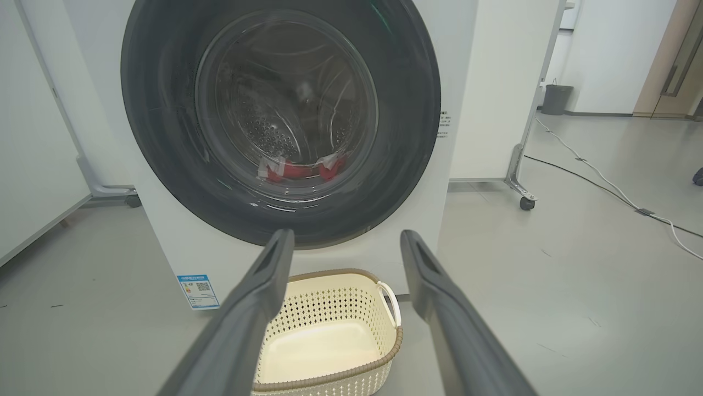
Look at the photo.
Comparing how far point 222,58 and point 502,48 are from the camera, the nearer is point 222,58.
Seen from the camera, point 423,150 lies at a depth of 0.446 m.
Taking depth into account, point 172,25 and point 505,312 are 0.863 m apart.
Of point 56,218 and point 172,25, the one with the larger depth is point 56,218.
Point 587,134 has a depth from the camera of 2.156 m.
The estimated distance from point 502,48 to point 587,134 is 1.901 m.
